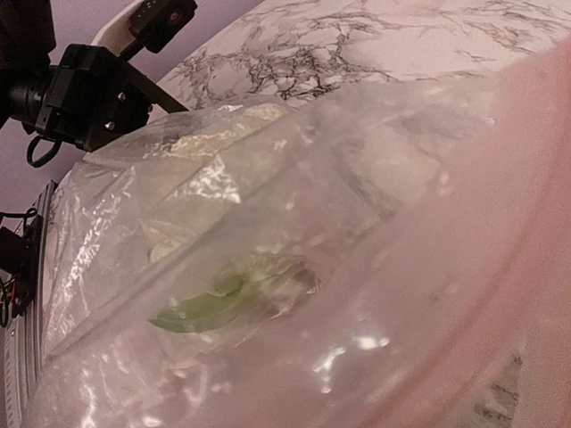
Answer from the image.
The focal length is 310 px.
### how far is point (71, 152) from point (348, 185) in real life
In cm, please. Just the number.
58.3

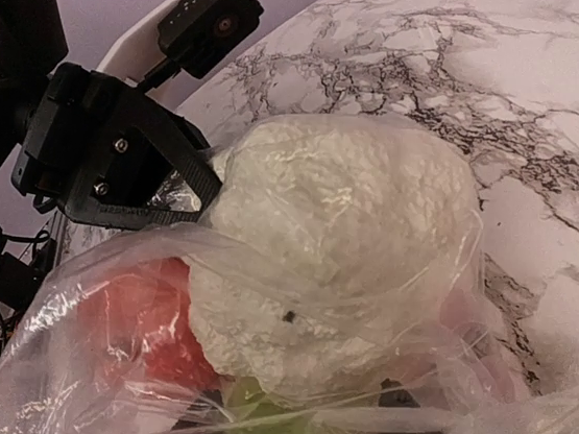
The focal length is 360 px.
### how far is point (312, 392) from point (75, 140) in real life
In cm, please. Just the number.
14.3

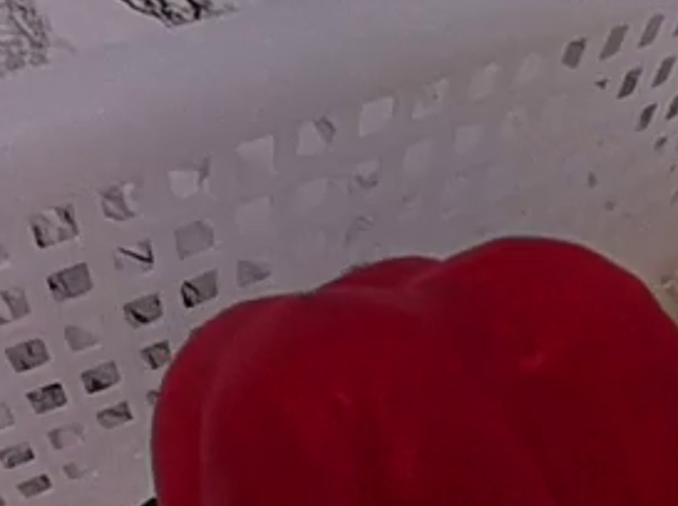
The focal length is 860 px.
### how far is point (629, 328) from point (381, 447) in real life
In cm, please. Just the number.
3.1

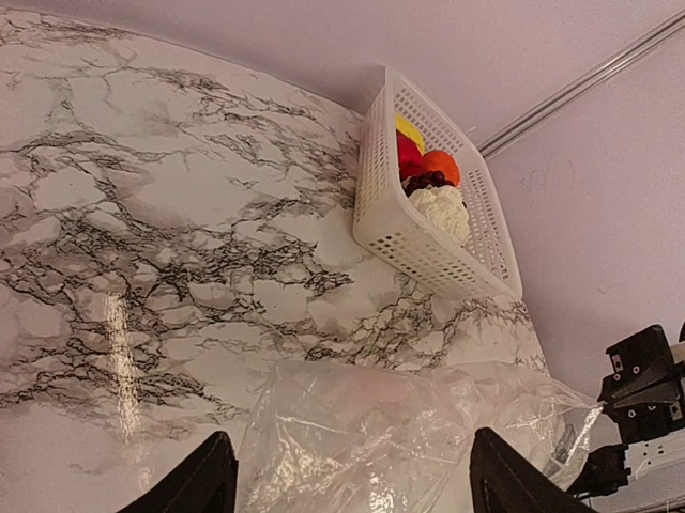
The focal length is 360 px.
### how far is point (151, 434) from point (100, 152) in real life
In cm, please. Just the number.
22.7

